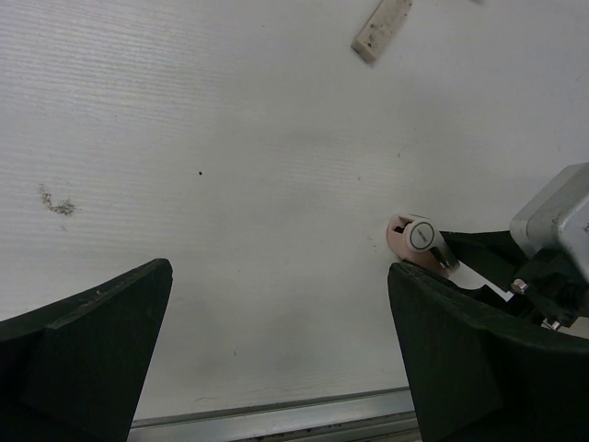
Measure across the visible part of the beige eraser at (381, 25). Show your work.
Physical size ≈ 2.1 cm
Edge pixels: (370, 17), (394, 34)
Size in pixels = √((394 - 370)² + (34 - 17)²) = 29 px
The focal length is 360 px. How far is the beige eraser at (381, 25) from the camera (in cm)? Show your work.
Distance = focal length × physical size / size in pixels = 360 × 2.1 / 29 = 26.1 cm
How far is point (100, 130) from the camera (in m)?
0.210
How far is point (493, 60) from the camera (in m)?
0.303
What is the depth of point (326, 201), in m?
0.263
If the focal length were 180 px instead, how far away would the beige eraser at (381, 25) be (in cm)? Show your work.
Distance = focal length × physical size / size in pixels = 180 × 2.1 / 29 = 13.0 cm
